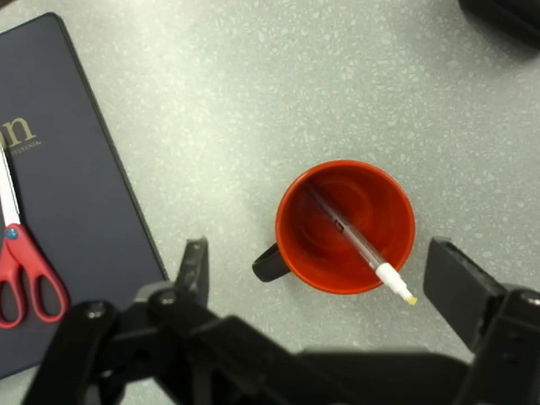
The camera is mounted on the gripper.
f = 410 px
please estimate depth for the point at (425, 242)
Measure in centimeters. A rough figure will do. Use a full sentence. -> From the viewpoint of this photo, the point at (425, 242) is 35 cm away.
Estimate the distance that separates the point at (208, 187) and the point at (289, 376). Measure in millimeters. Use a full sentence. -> The real-world distance between the point at (208, 187) and the point at (289, 376) is approximately 292 mm.
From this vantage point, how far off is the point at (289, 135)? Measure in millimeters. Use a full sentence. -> From the viewpoint of this photo, the point at (289, 135) is 353 mm away.
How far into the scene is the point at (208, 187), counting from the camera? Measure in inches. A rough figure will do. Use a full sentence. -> In this image, the depth of the point at (208, 187) is roughly 14 in.
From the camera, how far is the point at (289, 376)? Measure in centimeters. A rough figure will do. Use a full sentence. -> In this image, the depth of the point at (289, 376) is roughly 8 cm.
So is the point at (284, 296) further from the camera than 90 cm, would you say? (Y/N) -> N
